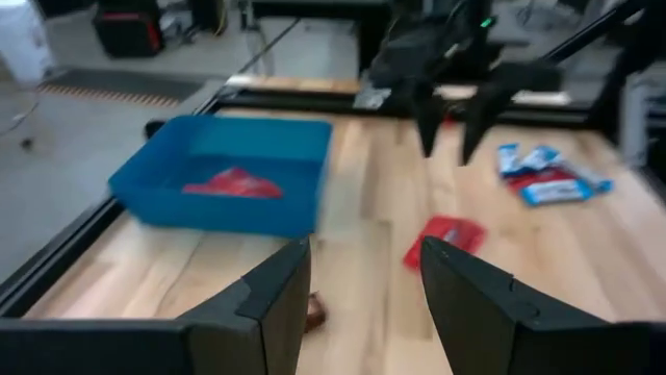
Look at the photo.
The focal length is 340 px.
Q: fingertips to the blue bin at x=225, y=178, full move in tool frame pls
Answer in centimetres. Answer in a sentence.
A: Using the gripper's own axes, the move from the fingertips to the blue bin at x=225, y=178 is 17.0 cm left, 9.3 cm down and 36.2 cm forward.
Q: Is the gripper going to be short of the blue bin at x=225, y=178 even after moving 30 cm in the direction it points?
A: yes
